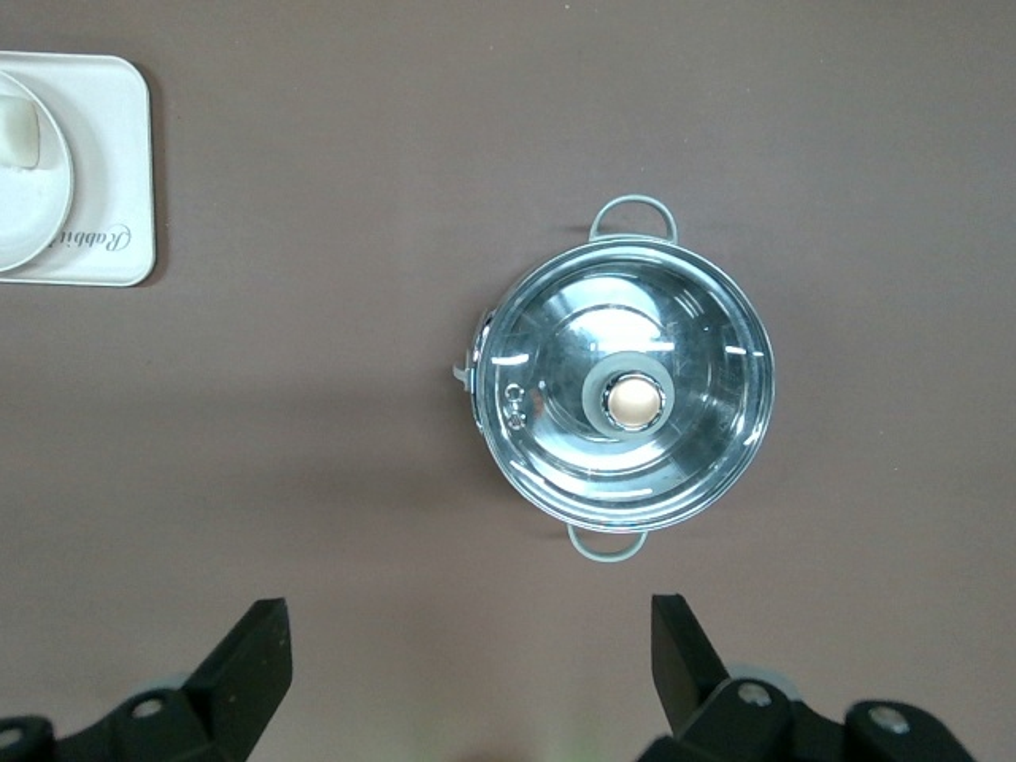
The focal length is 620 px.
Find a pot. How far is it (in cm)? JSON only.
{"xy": [619, 380], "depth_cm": 45.0}
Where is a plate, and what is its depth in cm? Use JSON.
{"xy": [37, 197], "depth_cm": 61.6}
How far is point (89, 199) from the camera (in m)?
0.61
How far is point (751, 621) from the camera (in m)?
0.66
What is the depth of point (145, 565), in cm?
67.5
